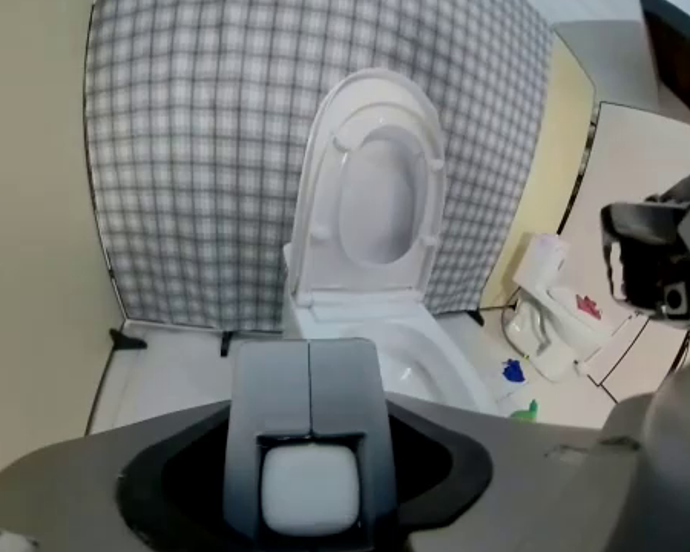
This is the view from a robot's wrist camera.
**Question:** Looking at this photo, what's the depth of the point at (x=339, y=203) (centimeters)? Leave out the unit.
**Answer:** 46.2

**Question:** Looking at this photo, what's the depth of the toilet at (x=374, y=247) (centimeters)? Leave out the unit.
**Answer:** 59.8

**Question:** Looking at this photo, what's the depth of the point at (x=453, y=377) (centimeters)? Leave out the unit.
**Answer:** 47.0

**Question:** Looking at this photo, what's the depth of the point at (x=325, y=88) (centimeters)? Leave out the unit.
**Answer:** 54.3

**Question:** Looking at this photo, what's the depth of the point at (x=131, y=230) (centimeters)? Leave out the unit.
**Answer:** 56.9

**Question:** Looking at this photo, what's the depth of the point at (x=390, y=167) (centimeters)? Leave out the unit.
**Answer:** 53.7

